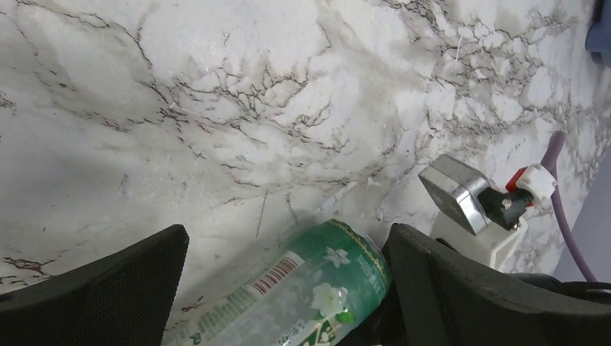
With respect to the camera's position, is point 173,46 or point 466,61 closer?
point 173,46

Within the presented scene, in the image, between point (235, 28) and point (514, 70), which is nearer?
point (235, 28)

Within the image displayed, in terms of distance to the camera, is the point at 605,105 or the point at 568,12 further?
the point at 605,105

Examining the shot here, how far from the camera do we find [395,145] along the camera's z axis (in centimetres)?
28.7

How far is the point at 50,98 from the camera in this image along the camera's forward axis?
145mm

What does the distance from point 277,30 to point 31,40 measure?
111mm

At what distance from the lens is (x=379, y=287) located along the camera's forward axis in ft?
0.690

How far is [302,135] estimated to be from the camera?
228 mm

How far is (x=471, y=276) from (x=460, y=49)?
0.873 feet

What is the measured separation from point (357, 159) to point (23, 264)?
20.1cm

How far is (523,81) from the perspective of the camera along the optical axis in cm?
38.8

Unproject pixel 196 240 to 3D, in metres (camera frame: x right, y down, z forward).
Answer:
(-0.062, 0.039, 0.203)

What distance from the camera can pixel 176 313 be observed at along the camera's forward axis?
0.681ft

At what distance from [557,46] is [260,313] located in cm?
44.4

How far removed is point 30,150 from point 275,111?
118mm

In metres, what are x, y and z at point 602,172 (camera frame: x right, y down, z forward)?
(0.572, -0.001, 0.690)

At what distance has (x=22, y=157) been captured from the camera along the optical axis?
0.474 ft

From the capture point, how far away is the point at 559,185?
1.850 feet

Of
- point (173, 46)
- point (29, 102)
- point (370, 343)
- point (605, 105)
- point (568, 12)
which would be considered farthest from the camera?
point (605, 105)

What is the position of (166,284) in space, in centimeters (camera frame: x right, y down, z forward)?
(-4.8, 3.9, 12.3)

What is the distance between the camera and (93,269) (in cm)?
9.3

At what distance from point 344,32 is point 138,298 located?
0.189 m

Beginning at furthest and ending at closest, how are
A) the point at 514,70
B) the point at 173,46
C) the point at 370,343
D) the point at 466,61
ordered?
the point at 514,70 → the point at 466,61 → the point at 370,343 → the point at 173,46
